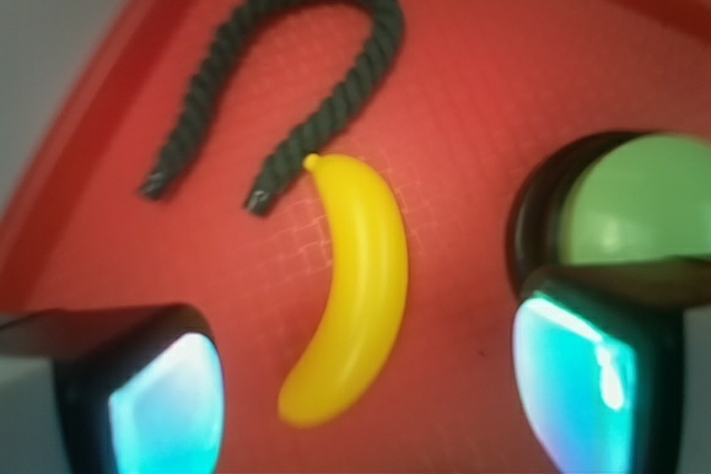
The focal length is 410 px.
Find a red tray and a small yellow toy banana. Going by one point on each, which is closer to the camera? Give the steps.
Red tray: at (551, 37), depth ~ 16.8 cm
Small yellow toy banana: at (346, 354), depth ~ 12.5 cm
Depths: 12.5 < 16.8
Closer: small yellow toy banana
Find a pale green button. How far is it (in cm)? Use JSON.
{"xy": [666, 194], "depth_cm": 11.8}
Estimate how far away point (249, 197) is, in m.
0.152
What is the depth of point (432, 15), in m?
0.172
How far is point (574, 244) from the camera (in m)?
0.118
